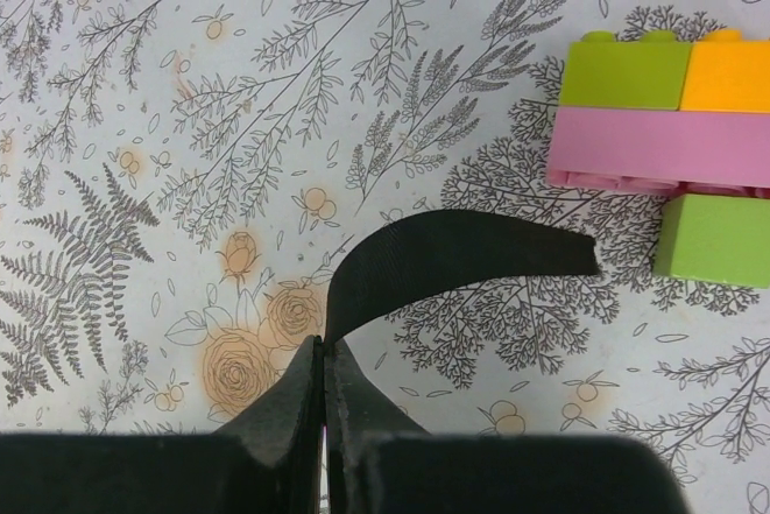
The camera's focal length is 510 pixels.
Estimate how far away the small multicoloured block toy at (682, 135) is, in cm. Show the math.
Real span ~ 6.6 cm
Edges: (682, 42), (682, 276)
Apparent span = 276 - 42 = 234 px
Distance = focal length * real span / apparent span = 510 * 6.6 / 234 = 14.4 cm
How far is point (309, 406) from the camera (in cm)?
9.4
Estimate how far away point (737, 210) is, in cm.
14.1
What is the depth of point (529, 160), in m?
0.185
